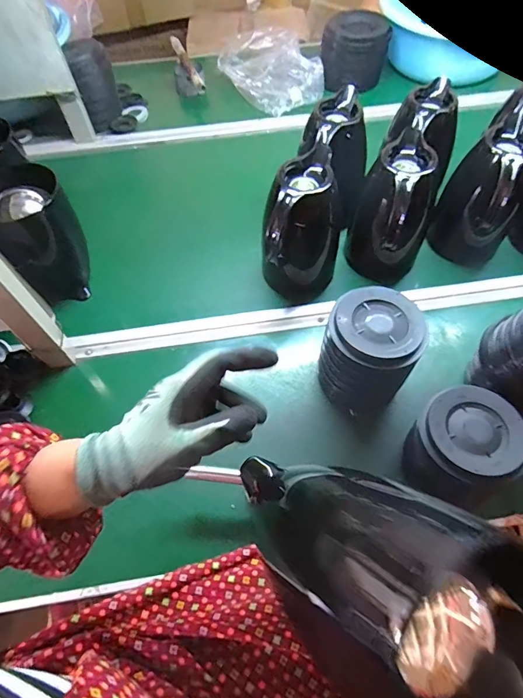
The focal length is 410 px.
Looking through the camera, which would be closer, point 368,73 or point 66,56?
point 66,56

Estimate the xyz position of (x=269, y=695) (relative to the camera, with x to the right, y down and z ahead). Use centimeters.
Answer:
(0.7, 29.3, 34.7)

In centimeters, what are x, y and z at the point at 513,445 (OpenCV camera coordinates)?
(28.8, 11.0, 46.8)

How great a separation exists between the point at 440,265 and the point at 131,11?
1385 millimetres

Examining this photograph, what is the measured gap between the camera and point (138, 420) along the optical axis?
0.980ft

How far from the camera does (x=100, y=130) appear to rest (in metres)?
0.980

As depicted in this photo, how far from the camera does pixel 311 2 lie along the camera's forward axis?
2.199 meters

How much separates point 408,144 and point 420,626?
0.616 meters

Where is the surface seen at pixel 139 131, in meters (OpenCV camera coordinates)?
(-0.283, -0.502, 0.946)

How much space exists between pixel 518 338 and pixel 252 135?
2.312 feet

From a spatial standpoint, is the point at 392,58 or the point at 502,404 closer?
the point at 502,404

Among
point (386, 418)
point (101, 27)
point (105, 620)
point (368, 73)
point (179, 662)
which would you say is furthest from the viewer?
point (101, 27)

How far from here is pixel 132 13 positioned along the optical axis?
4.540ft

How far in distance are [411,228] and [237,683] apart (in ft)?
2.055

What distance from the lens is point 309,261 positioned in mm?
667

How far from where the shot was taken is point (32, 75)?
0.788 meters

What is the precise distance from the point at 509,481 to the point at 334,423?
241 millimetres

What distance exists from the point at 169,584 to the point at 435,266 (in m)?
0.687

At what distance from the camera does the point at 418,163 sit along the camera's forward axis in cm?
60.5

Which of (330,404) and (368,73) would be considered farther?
(368,73)

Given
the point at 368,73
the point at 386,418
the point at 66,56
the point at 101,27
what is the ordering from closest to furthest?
the point at 386,418 → the point at 66,56 → the point at 368,73 → the point at 101,27

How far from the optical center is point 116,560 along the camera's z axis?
1.826ft

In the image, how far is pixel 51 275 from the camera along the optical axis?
0.718 meters
